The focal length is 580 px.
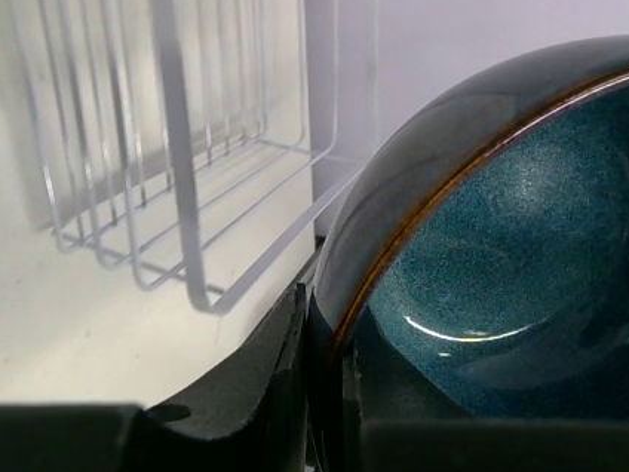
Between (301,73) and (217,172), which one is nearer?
(217,172)

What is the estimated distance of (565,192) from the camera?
0.17m

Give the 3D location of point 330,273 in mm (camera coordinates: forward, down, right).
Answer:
(119, 8, 3)

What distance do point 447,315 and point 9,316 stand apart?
0.788 feet

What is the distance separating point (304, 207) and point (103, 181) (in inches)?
14.36

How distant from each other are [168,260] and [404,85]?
1.253 feet

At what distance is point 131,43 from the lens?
375 mm

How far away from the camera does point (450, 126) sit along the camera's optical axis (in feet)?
0.37

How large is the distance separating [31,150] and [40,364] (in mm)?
120

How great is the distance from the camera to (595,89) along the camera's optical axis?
9.3cm

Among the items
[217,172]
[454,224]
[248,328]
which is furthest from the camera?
[248,328]

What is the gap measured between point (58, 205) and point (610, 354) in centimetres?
29.1

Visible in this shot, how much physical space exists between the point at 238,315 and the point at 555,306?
0.42 meters

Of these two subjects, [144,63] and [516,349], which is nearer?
[516,349]

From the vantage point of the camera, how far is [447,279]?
0.18 metres

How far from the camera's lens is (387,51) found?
0.68 metres

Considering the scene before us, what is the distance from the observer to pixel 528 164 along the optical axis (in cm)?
16.5

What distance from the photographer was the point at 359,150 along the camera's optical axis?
0.75 meters

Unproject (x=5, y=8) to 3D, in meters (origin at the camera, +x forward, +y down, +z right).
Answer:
(0.287, -0.110, -0.149)

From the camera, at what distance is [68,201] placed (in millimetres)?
343

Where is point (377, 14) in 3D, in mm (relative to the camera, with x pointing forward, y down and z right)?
(665, -256, 74)

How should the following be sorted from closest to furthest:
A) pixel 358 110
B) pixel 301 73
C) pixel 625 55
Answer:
pixel 625 55, pixel 301 73, pixel 358 110

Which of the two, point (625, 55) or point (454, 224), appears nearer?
point (625, 55)
